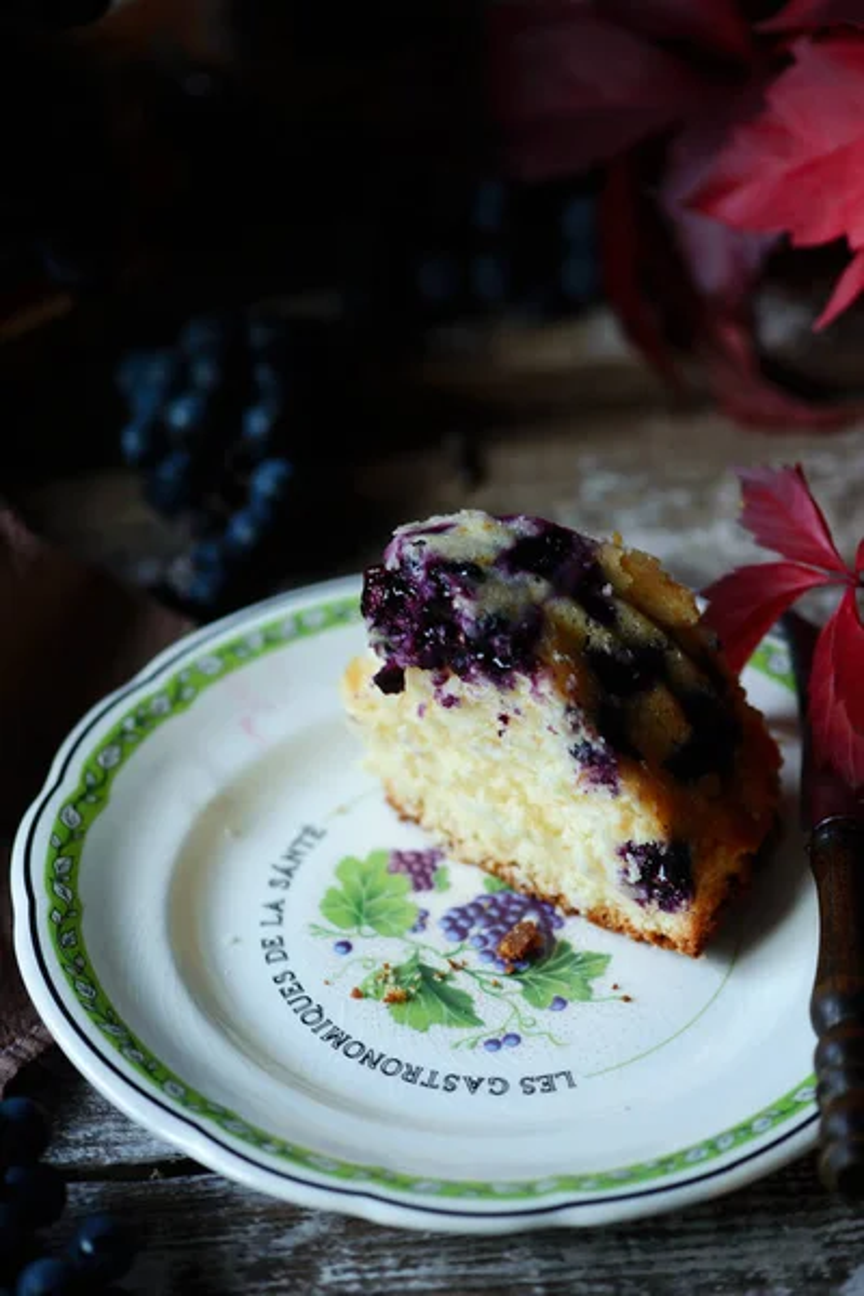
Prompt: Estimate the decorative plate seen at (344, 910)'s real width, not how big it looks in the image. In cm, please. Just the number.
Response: 19.5

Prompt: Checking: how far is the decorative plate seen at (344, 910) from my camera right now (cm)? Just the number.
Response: 56.5

